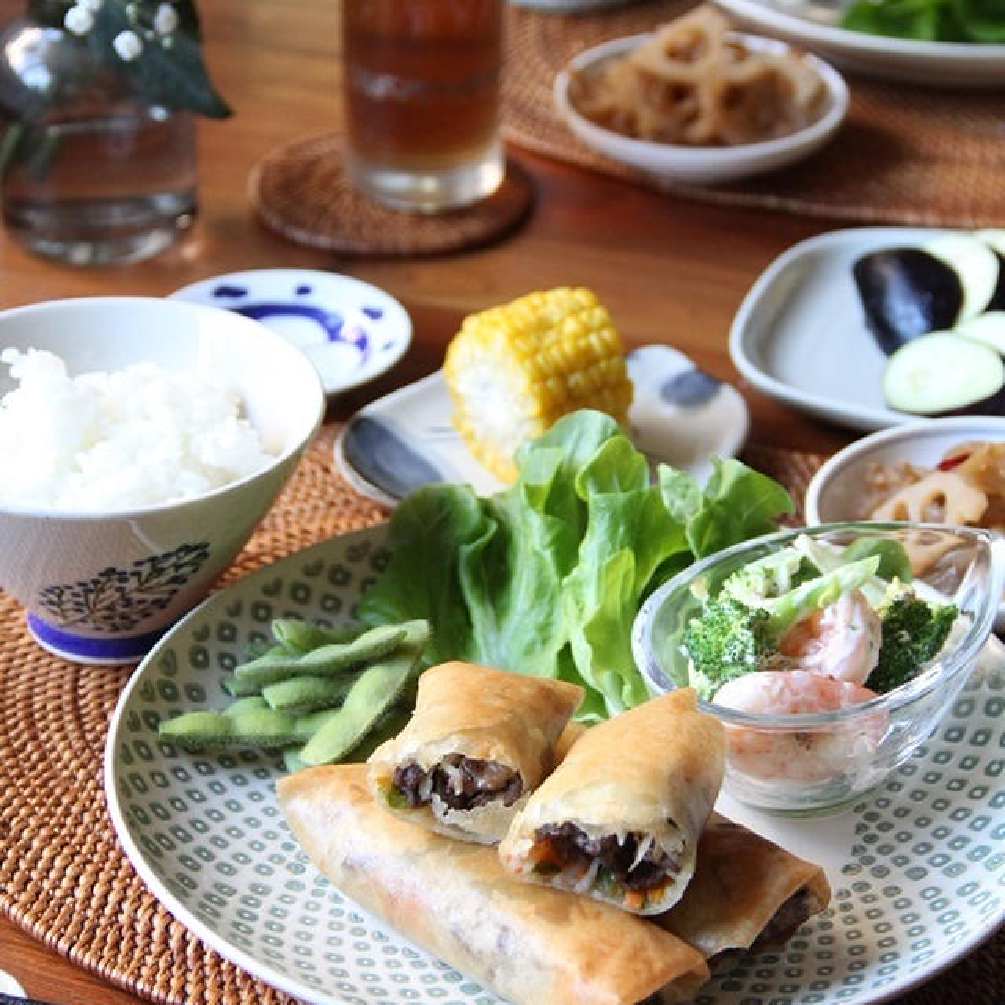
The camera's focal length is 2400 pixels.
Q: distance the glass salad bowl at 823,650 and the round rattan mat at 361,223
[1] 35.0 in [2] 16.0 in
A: [2]
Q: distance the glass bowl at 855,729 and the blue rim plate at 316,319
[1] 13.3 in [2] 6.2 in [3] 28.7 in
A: [1]
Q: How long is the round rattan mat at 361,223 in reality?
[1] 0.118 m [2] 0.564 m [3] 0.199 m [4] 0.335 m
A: [1]
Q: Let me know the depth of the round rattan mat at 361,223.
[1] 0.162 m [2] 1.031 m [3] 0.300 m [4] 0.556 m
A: [2]
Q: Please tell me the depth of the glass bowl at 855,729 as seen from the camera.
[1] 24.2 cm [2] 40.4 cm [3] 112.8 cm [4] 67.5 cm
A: [4]
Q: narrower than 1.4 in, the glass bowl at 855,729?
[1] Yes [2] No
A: [2]
